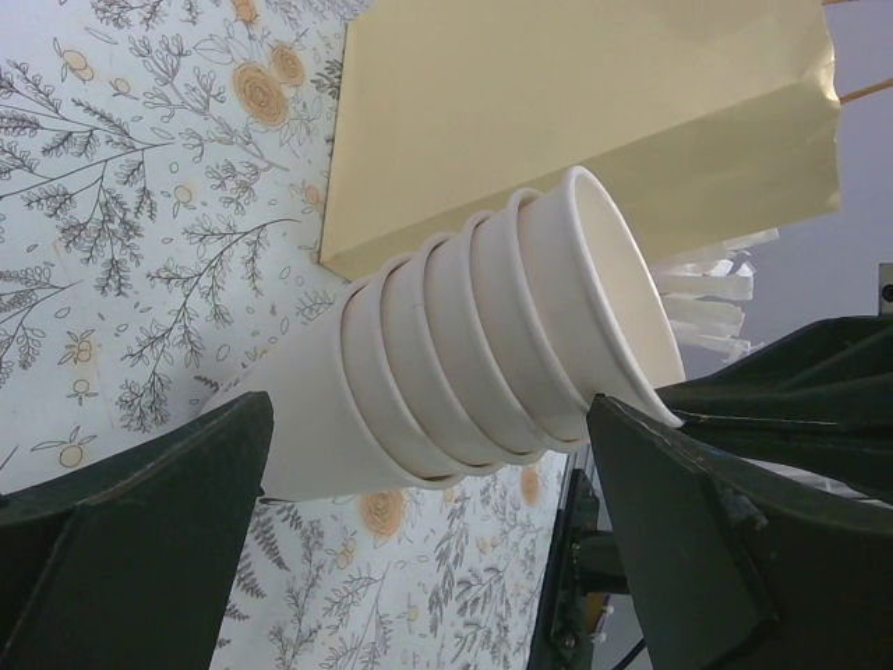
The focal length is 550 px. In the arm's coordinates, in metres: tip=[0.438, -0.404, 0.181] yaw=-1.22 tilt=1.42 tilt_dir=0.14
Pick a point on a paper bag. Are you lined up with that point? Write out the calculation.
Paper bag: at (699, 105)
Going straight down, the gripper lands at: (133, 469)
Offset right in the image ≈ 0.079 m
Offset up in the image ≈ 0.135 m
Image right, in the arm's axes = (cos(yaw), sin(yaw)) = (cos(-1.22), sin(-1.22)) = (0.344, -0.939)
Image up, in the arm's axes = (-sin(yaw), cos(yaw)) = (0.939, 0.344)
Move = offset right · image right + offset up · image up = 0.079 · (0.344, -0.939) + 0.135 · (0.939, 0.344) = (0.154, -0.028) m
Target = tip + move = (0.438, -0.404) + (0.154, -0.028) = (0.592, -0.432) m
Length of the move = √(0.154² + (-0.028)²) = 0.157 m
Lined up (within 0.02 m)? 0.157 ≥ 0.02, so no
